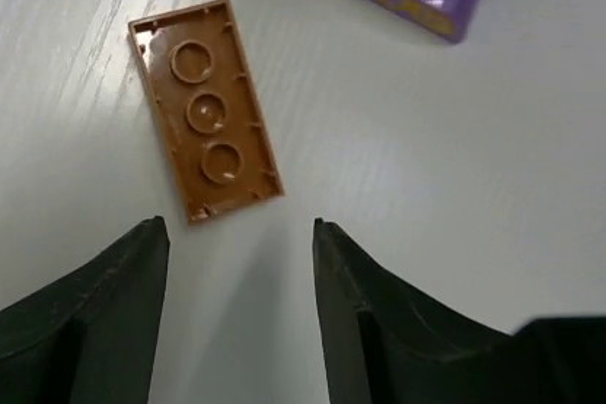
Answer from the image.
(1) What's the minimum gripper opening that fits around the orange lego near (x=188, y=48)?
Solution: Approx. 0.030m.
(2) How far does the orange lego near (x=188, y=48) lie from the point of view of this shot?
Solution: Approx. 0.175m.
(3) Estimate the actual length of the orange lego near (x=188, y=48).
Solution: Approx. 0.063m.
